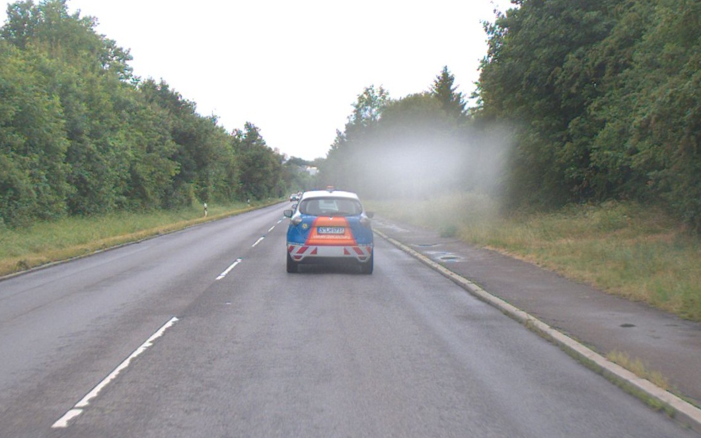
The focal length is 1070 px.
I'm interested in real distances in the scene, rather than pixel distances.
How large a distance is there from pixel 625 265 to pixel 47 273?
38.1ft

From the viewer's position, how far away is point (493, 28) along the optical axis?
3681 centimetres

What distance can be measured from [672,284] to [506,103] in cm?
2076

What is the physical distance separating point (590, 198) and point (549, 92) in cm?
356

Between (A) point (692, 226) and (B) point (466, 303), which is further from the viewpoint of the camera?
(A) point (692, 226)

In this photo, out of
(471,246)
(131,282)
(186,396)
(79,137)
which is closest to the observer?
(186,396)

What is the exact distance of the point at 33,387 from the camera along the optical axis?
844 centimetres

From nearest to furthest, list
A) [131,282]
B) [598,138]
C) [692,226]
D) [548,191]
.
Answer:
[131,282]
[692,226]
[598,138]
[548,191]

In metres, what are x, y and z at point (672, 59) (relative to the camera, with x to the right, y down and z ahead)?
(7.60, -3.59, 25.26)

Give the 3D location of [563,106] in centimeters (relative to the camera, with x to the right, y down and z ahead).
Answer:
(683, -343, 3420)

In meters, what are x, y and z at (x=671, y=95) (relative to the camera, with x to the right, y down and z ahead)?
(6.84, -2.51, 22.80)

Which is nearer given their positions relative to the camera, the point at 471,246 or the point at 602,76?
the point at 471,246

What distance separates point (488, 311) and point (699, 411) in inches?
267

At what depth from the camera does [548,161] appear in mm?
35221

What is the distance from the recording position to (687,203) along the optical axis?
22.4m

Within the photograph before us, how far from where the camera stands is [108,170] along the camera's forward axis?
53.5 meters

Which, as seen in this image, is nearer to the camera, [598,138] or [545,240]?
[545,240]

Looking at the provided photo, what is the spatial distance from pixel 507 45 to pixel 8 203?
705 inches

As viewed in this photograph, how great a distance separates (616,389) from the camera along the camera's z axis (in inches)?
340

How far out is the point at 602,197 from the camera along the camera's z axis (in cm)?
3311

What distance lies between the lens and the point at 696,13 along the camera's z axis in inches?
847

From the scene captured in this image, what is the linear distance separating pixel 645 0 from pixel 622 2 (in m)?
0.70

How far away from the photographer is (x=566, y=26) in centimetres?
3342
